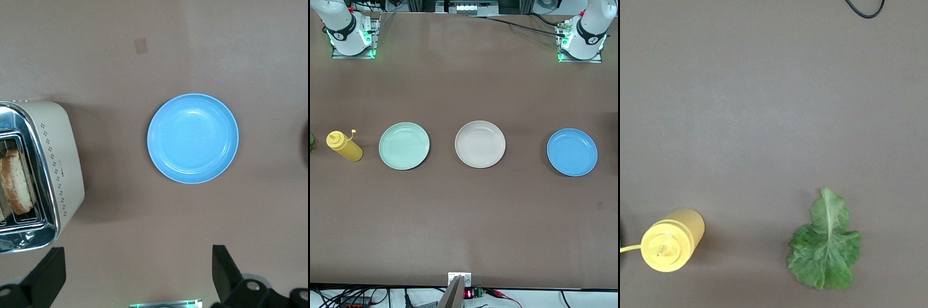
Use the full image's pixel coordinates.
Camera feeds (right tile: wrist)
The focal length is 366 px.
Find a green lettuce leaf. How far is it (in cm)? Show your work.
Location: (822, 247)
Edge pixels: (813, 287), (840, 196)
Size in pixels = √((840 - 813)² + (287 - 196)²) = 95 px
True size ≈ 15.8 cm
Depth = focal length · true size / size in pixels = 366 · 15.8 / 95 = 60.9 cm
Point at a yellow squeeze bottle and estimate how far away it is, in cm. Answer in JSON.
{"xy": [673, 243], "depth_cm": 43.8}
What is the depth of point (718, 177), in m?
0.600
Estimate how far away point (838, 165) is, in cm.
59.4
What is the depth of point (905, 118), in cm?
58.4
